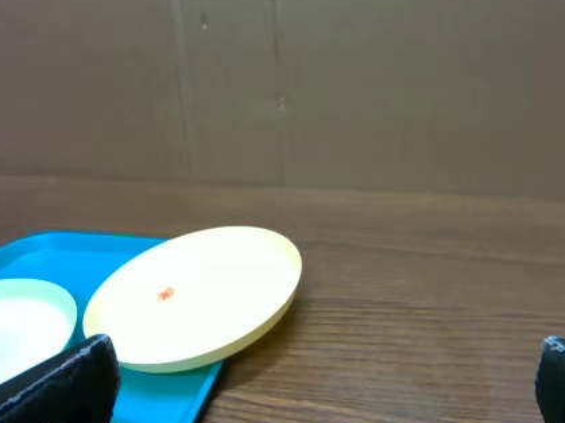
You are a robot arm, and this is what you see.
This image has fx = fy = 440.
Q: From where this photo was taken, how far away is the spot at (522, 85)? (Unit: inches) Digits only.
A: 20.1
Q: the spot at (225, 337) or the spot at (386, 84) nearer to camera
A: spot at (225, 337)
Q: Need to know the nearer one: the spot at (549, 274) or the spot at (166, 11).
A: spot at (549, 274)
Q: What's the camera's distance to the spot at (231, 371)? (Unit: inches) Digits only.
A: 13.4
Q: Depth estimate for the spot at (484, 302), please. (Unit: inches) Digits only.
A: 15.1
